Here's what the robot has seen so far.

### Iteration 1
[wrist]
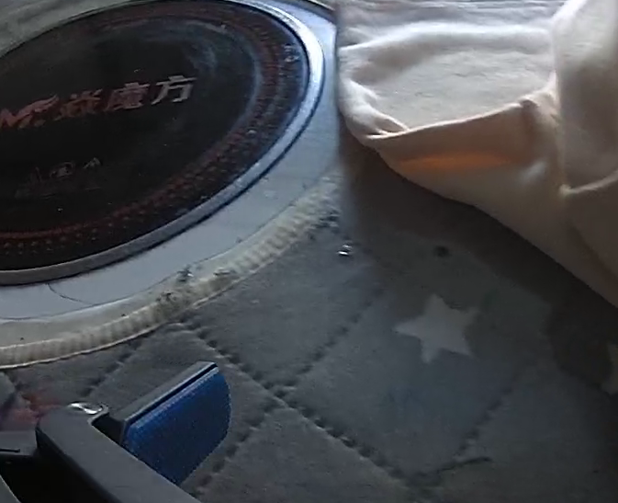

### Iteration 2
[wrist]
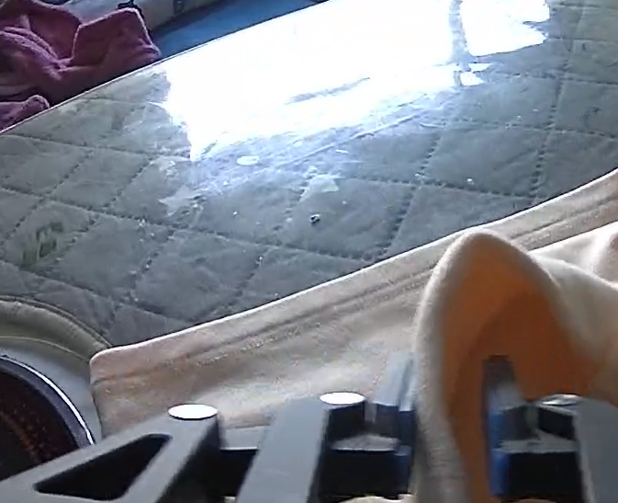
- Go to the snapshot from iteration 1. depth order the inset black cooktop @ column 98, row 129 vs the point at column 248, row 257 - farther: the inset black cooktop @ column 98, row 129
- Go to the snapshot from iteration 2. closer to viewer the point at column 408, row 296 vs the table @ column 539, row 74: the point at column 408, row 296
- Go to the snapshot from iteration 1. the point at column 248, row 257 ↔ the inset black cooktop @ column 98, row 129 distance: 12.7 cm
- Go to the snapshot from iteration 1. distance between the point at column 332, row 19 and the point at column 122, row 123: 12.9 cm
